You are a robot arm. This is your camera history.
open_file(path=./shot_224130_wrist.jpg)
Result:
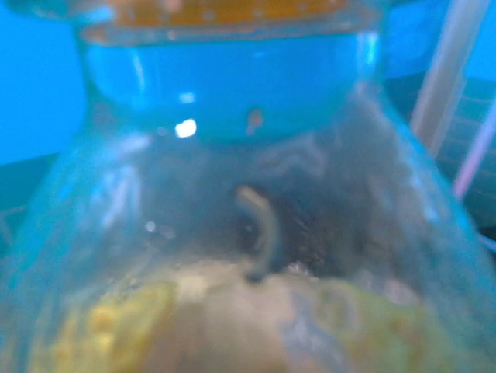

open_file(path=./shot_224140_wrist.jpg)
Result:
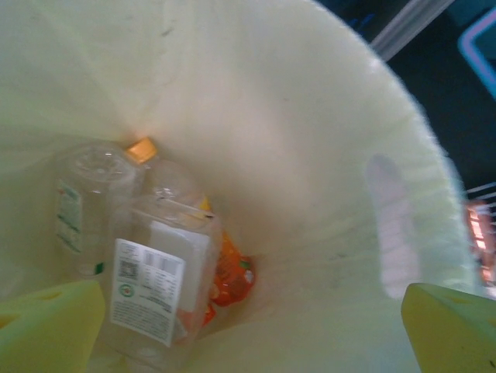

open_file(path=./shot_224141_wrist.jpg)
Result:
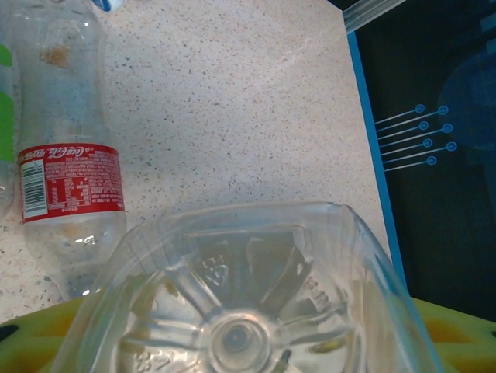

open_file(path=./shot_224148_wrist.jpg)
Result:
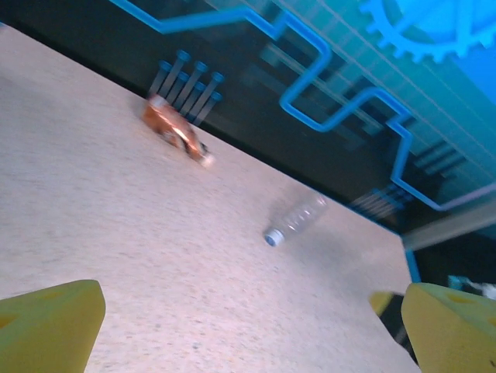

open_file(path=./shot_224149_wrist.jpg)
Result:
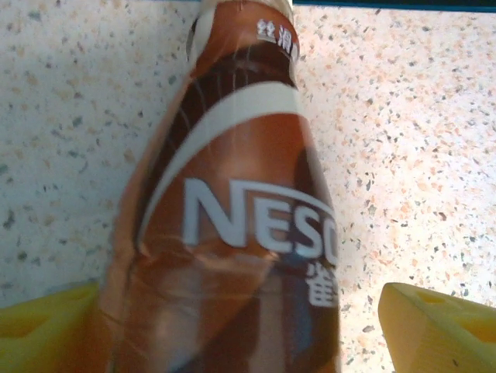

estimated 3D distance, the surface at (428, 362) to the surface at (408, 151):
94 mm
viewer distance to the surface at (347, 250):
120 mm
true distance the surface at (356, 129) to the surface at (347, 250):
52 mm
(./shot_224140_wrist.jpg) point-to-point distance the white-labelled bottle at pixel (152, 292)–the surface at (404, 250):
182 mm
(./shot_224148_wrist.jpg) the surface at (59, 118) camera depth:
486 mm
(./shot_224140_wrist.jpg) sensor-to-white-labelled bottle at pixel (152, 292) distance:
235 mm
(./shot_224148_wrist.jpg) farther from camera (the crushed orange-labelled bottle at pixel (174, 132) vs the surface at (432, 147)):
the surface at (432, 147)
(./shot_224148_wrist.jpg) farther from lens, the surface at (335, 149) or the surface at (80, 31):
the surface at (335, 149)
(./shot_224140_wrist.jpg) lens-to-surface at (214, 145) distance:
283 mm
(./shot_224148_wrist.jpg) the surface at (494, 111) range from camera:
595 mm
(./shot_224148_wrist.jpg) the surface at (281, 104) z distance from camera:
620 mm
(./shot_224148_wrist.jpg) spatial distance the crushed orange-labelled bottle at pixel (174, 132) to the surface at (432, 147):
570 mm
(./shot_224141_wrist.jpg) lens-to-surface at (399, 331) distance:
64 mm
